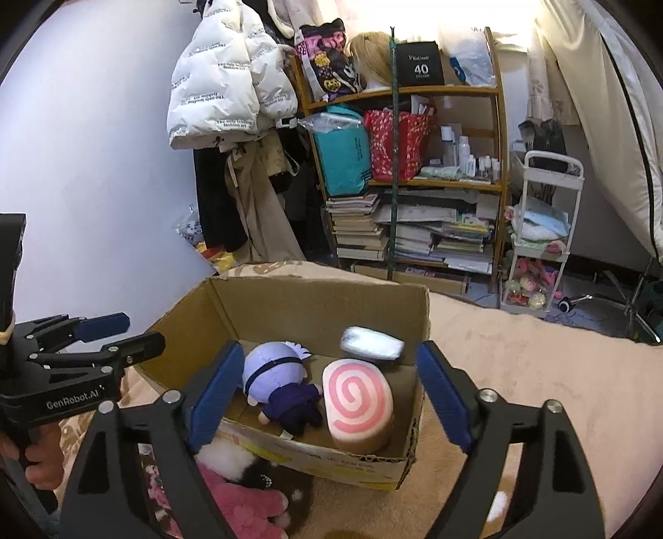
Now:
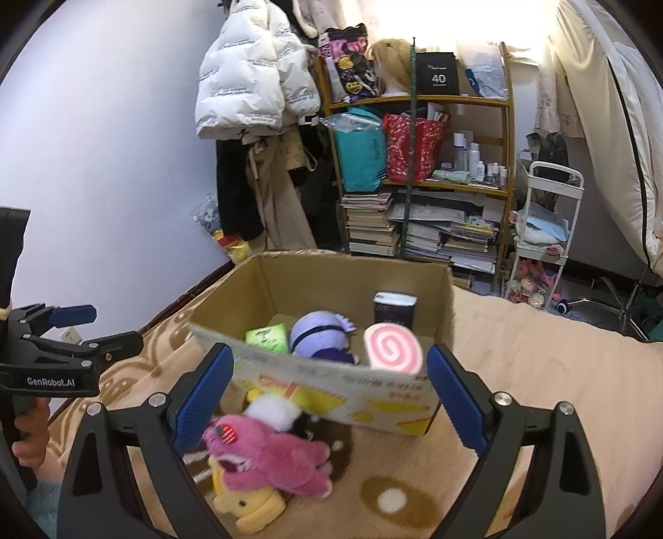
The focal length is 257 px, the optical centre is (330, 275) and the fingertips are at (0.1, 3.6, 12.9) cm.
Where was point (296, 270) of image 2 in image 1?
[251, 294]
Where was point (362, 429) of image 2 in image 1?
[324, 482]
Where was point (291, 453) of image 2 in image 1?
[234, 510]
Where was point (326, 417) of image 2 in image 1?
[284, 465]
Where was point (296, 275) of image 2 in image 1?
[252, 300]
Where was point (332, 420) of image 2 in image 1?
[292, 468]
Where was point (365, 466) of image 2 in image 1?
[328, 520]
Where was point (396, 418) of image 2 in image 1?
[357, 479]
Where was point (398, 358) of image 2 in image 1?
[359, 408]
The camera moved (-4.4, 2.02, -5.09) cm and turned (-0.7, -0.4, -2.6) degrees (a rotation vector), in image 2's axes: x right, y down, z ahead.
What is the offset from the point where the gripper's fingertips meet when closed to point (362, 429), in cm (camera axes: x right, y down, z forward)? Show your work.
Same point in image 1: (324, 482)
Lens distortion: too large to triangulate
Estimated depth ≈ 22.5 cm
Right of the camera ≈ 3.3 cm
Down from the camera ≈ 15.7 cm
From the fingertips = (right, down, depth) − fingertips = (3.3, 15.7, 22.5) − (0.1, 3.6, 12.9) = (3.2, 12.1, 9.6) cm
Between the fingers? no
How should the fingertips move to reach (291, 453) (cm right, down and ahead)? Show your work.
Same point in image 1: (234, 510)
Lens distortion: too large to triangulate
Estimated depth ≈ 16.8 cm
Right of the camera ≈ -3.1 cm
Down from the camera ≈ 14.3 cm
From the fingertips = (right, down, depth) − fingertips = (-3.1, 14.3, 16.8) − (0.1, 3.6, 12.9) = (-3.2, 10.7, 3.9) cm
Between the fingers? no
